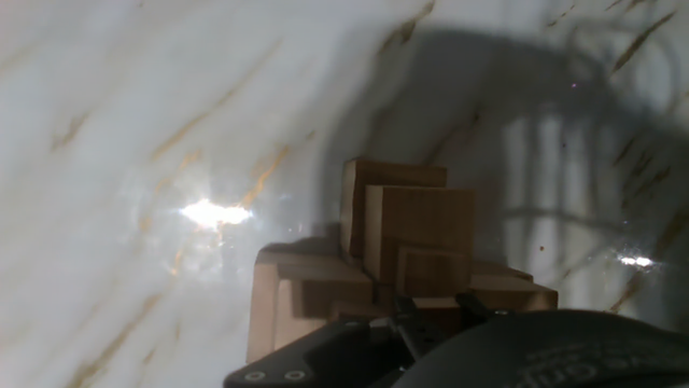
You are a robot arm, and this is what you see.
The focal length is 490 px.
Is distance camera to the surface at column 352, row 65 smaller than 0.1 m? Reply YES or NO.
NO
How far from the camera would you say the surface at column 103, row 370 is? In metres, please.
0.331 m
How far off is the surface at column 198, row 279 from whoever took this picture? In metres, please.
0.339 m
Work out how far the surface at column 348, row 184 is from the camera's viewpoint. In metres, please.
0.318 m
